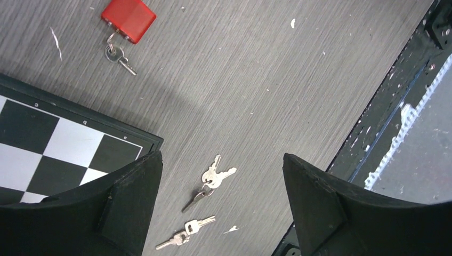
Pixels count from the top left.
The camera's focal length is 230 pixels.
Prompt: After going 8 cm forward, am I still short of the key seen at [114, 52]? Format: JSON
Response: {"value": true}

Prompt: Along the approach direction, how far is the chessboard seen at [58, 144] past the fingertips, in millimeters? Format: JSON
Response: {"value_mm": 33}

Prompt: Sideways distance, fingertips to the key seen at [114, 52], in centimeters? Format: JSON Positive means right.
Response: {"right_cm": -9.7}

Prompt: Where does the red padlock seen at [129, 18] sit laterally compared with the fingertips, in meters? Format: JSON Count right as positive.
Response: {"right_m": -0.077}

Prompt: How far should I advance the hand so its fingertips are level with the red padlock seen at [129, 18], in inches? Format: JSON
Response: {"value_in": 4.4}

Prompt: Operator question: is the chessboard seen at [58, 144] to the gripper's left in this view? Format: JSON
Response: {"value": true}

